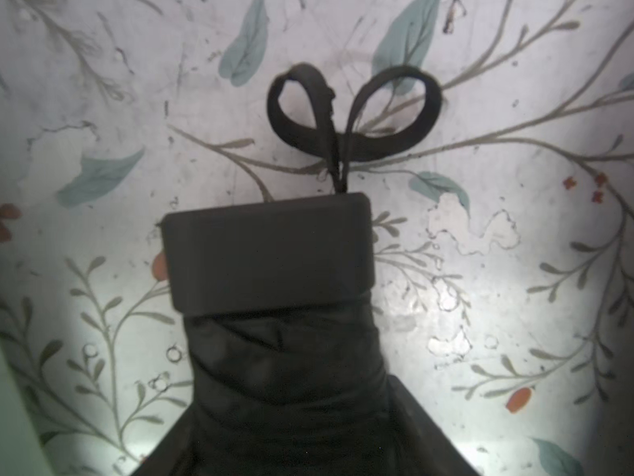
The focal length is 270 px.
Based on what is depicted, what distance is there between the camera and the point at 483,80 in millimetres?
80

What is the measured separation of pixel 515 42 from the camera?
3.06 inches

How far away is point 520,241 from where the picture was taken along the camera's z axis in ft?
0.29

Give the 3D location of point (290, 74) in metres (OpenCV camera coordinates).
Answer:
(-0.008, -0.043, 0.076)

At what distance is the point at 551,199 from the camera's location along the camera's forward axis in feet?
0.28

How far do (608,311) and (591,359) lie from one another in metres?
0.02

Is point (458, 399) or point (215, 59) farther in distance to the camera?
point (458, 399)

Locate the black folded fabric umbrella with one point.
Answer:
[268, 255]

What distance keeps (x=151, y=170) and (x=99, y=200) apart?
0.02 metres

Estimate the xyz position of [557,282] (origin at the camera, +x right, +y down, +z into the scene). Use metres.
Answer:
(0.079, 0.014, 0.091)

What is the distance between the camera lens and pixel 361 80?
0.259 ft

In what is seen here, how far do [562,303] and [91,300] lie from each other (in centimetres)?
15.6

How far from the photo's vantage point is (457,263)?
9.0 centimetres

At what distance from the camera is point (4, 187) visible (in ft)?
0.27

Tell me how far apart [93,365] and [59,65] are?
89 mm

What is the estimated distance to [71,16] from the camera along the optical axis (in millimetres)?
73
